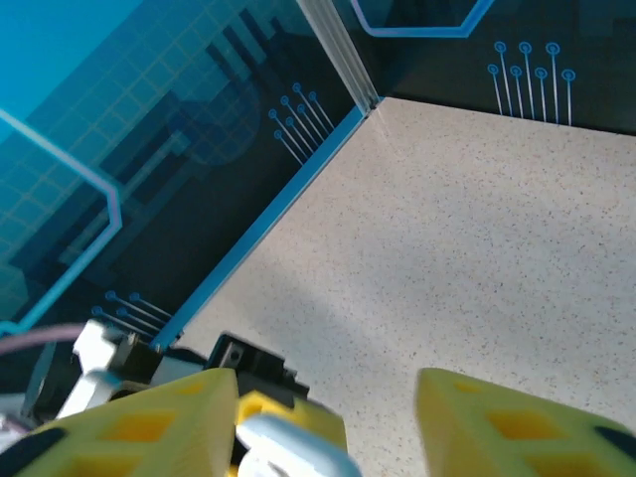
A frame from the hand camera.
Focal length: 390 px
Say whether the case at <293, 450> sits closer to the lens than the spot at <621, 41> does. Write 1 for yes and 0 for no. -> 1
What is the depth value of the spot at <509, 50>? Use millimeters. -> Roughly 544 mm.
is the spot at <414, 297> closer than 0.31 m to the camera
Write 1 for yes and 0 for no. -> 0
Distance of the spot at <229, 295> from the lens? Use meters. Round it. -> Roughly 0.74 m.
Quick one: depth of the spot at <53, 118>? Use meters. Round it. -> Roughly 0.57 m.
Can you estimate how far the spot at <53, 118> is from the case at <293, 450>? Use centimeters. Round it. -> Roughly 63 cm.
